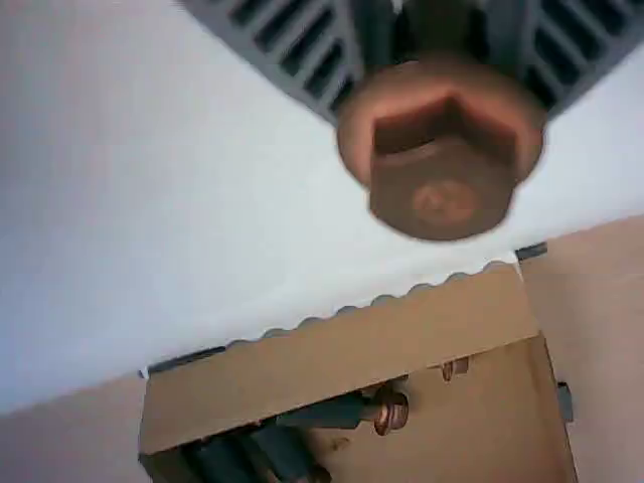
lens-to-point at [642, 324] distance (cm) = 29.4
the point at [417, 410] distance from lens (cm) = 28.4
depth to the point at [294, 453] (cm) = 27.2
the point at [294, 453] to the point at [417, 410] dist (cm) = 7.9
